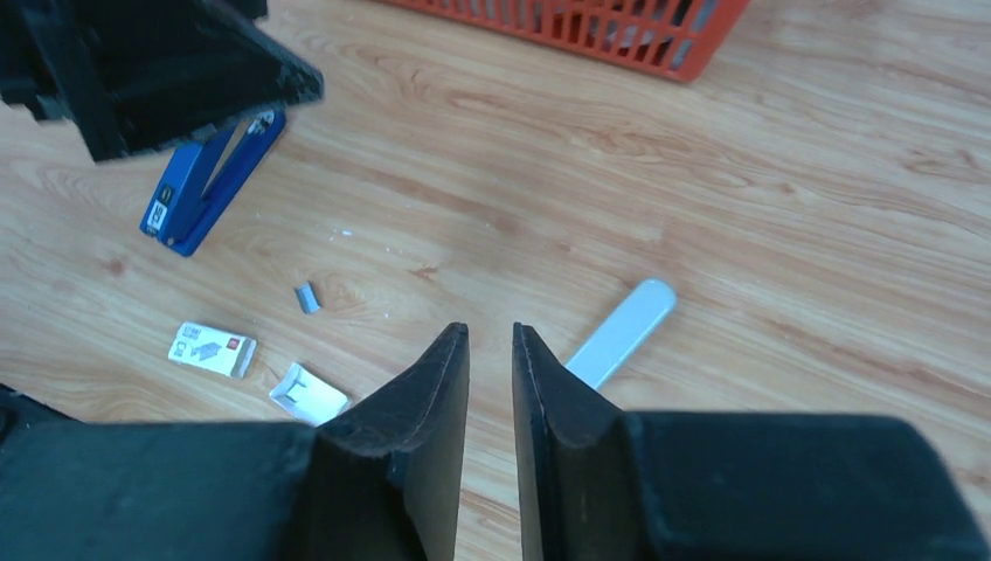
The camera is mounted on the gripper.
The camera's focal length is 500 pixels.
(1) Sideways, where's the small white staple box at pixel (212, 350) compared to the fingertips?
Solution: Just about 7.9 in to the left.
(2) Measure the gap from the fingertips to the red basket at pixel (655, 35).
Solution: About 13.1 in.
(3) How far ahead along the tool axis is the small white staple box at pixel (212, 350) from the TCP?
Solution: 4.4 in in the pointing direction.
